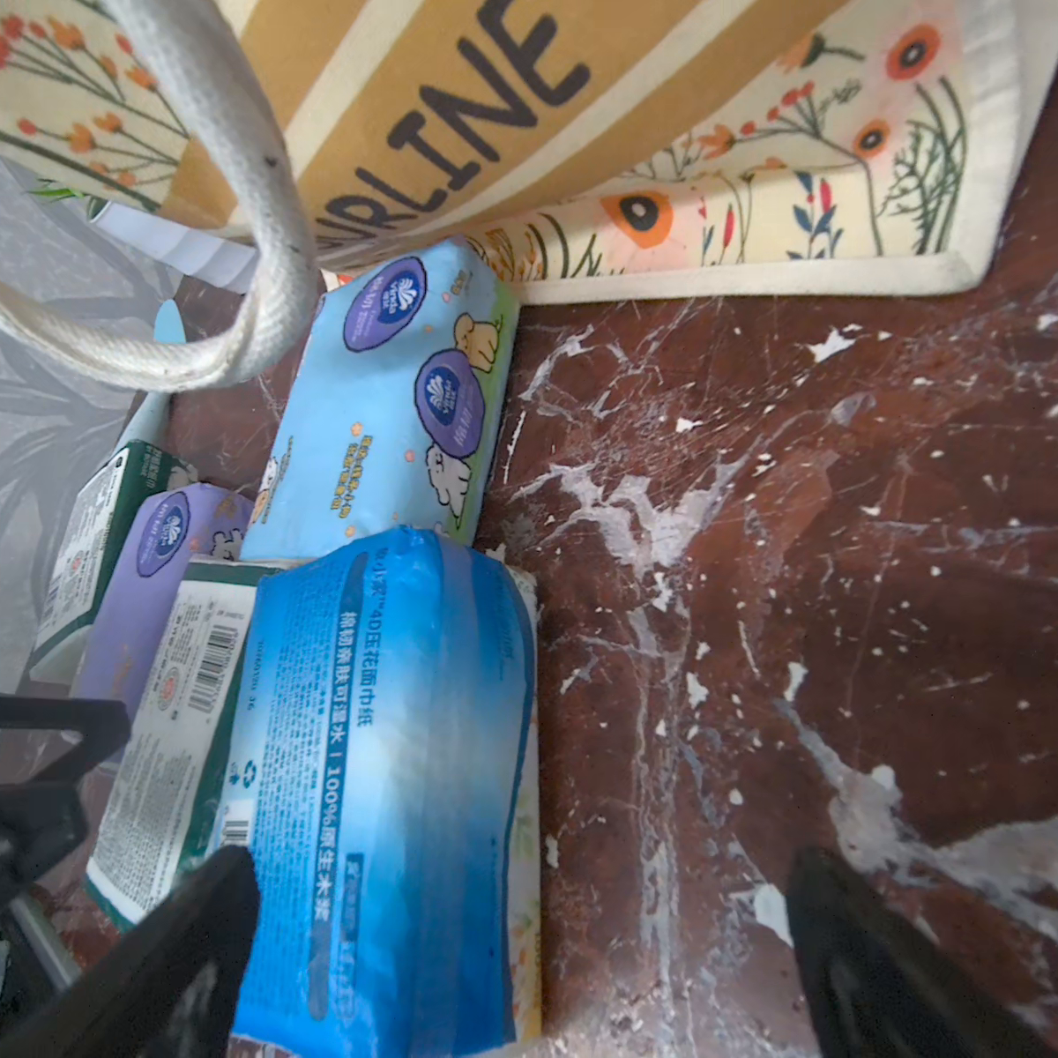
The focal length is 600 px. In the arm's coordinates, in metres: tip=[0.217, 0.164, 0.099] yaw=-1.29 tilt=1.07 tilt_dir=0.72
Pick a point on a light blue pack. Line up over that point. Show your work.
Light blue pack: at (381, 769)
Where the gripper would land: (728, 864)
Offset right in the picture ~ -0.065 m
Offset up in the picture ~ 0.021 m
Picture right, in the arm's axes = (cos(yaw), sin(yaw)) = (cos(-1.29), sin(-1.29)) = (0.277, -0.961)
Picture up, in the arm's axes = (-sin(yaw), cos(yaw)) = (0.961, 0.277)
Move = offset right * picture right + offset up * picture up = -0.065 * (0.277, -0.961) + 0.021 * (0.961, 0.277) = (0.002, 0.068) m
Target = tip + move = (0.217, 0.164) + (0.002, 0.068) = (0.219, 0.232) m
Length of the move = sqrt(0.002**2 + 0.068**2) = 0.068 m
Already lined up (within 0.02 m)? 0.068 >= 0.02, so no
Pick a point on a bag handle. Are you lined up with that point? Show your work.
Bag handle: at (193, 53)
Where the gripper would land: (728, 864)
Offset right in the picture ~ -0.014 m
Offset up in the picture ~ 0.117 m
Picture right, in the arm's axes = (cos(yaw), sin(yaw)) = (cos(-1.29), sin(-1.29)) = (0.277, -0.961)
Picture up, in the arm's axes = (-sin(yaw), cos(yaw)) = (0.961, 0.277)
Move = offset right * picture right + offset up * picture up = -0.014 * (0.277, -0.961) + 0.117 * (0.961, 0.277) = (0.109, 0.046) m
Target = tip + move = (0.217, 0.164) + (0.109, 0.046) = (0.326, 0.210) m
Length of the move = sqrt(0.109**2 + 0.046**2) = 0.118 m
Lined up (within 0.02 m)? 0.118 >= 0.02, so no
